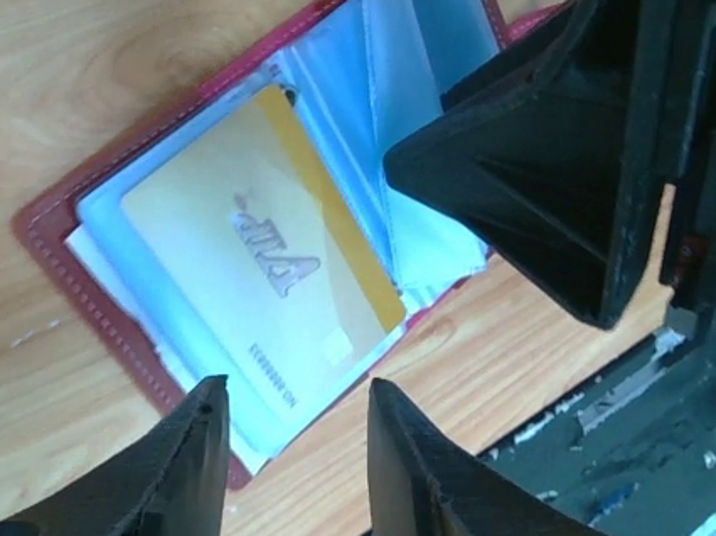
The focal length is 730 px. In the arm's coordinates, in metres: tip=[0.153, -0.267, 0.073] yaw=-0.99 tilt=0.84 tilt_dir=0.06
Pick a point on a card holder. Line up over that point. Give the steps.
Card holder: pixel (401, 31)
Where the gripper would land: (191, 335)
Error right in the picture ≈ 0.063 m
Error up in the picture ≈ 0.084 m
Picture right, in the arm's axes = (cos(yaw), sin(yaw)) = (cos(-0.99), sin(-0.99)) = (0.549, -0.836)
Picture up, in the arm's axes = (-sin(yaw), cos(yaw)) = (0.836, 0.549)
Move = error right × picture right + error up × picture up = 0.063 × (0.549, -0.836) + 0.084 × (0.836, 0.549) = (0.105, -0.007) m
New position = tip + move = (0.153, -0.267) + (0.105, -0.007) = (0.258, -0.274) m
Length of the move = √(0.105² + (-0.007)²) = 0.105 m
Lined up before the move (within 0.02 m)? 0.105 ≥ 0.02, so no
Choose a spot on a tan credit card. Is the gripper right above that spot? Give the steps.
Tan credit card: pixel (238, 211)
Where the gripper would land: (191, 335)
Error right in the picture ≈ 0.013 m
Error up in the picture ≈ 0.033 m
Picture right, in the arm's axes = (cos(yaw), sin(yaw)) = (cos(-0.99), sin(-0.99)) = (0.549, -0.836)
Picture up, in the arm's axes = (-sin(yaw), cos(yaw)) = (0.836, 0.549)
Move = error right × picture right + error up × picture up = 0.013 × (0.549, -0.836) + 0.033 × (0.836, 0.549) = (0.035, 0.007) m
New position = tip + move = (0.153, -0.267) + (0.035, 0.007) = (0.188, -0.260) m
Length of the move = √(0.035² + 0.007²) = 0.036 m
Lined up (within 0.02 m)? 0.036 ≥ 0.02, so no
